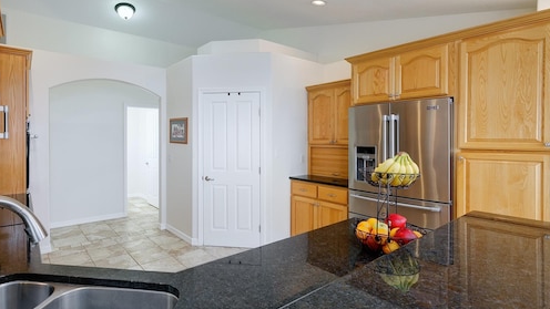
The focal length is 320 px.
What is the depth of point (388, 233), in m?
1.311
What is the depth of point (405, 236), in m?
1.289
